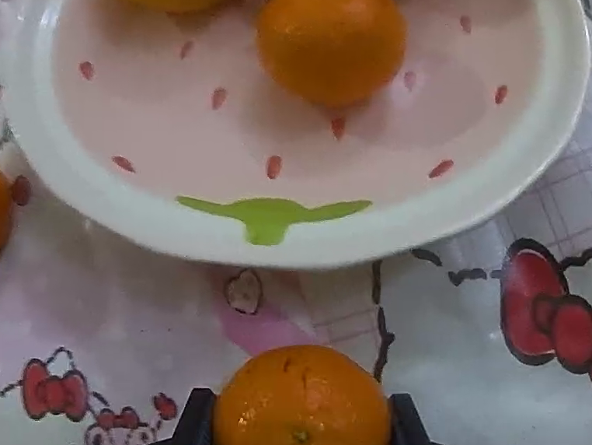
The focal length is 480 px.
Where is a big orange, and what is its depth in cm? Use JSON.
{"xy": [302, 422], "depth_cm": 9.7}
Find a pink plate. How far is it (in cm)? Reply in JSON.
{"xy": [160, 127], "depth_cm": 14.7}
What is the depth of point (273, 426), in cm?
9.8
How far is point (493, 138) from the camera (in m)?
0.13
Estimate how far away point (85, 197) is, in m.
0.12
